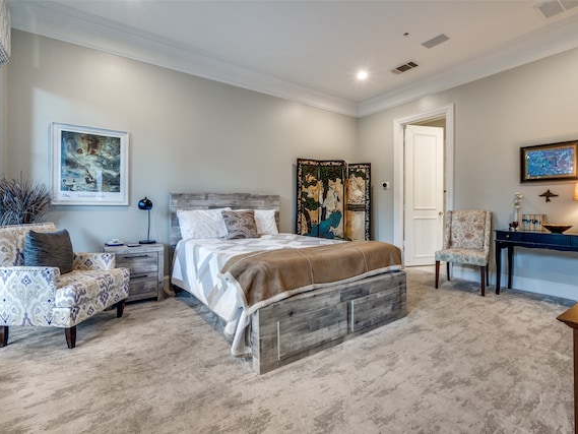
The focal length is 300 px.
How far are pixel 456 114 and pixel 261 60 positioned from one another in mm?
2996

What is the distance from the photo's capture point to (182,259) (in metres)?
3.48

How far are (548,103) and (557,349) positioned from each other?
2968 mm

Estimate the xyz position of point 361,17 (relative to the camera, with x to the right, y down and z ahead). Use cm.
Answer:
(78, -215, 321)

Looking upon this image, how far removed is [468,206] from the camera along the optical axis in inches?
171

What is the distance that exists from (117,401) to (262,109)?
13.6ft

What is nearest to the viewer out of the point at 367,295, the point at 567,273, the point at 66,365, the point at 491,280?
the point at 66,365

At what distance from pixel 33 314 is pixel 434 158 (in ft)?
19.7

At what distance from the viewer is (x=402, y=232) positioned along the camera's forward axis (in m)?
5.33

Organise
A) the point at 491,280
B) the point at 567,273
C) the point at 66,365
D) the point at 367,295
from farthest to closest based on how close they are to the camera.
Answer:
the point at 491,280, the point at 567,273, the point at 367,295, the point at 66,365

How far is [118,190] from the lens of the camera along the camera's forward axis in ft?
11.6

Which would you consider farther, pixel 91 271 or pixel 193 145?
pixel 193 145

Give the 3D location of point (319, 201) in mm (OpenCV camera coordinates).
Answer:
(537, -270, 5225)

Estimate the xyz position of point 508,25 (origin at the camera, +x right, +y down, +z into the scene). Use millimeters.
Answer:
(2495, -2172, 3373)

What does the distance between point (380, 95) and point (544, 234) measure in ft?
11.2

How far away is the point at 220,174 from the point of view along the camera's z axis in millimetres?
4334

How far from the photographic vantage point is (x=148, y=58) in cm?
374

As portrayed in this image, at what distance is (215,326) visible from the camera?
106 inches

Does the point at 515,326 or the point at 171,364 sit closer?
the point at 171,364

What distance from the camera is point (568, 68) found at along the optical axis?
11.3 feet

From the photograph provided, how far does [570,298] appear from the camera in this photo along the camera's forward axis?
3428 millimetres

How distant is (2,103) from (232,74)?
2.63 meters

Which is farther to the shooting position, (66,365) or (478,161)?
(478,161)
